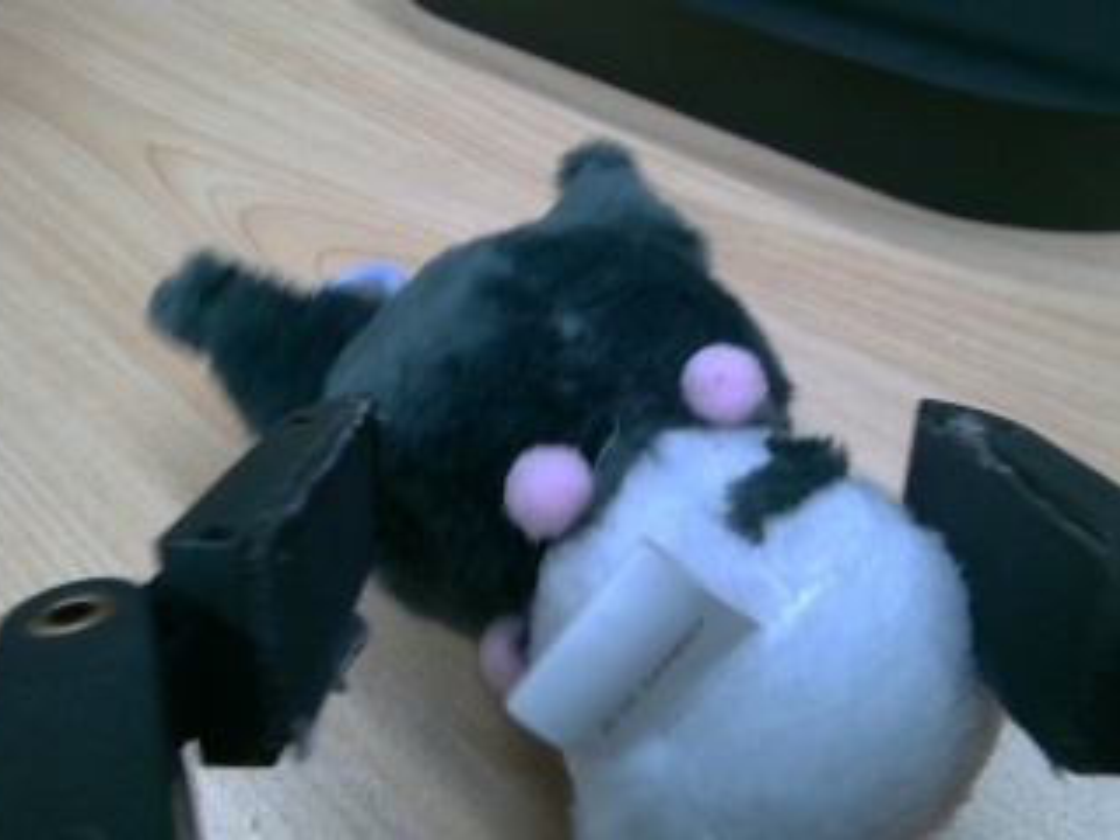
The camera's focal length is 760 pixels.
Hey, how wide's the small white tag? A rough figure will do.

1 centimeter

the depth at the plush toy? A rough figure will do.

8 centimeters

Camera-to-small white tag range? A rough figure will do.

7 centimeters

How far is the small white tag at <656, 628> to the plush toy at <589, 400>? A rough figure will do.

3 centimeters

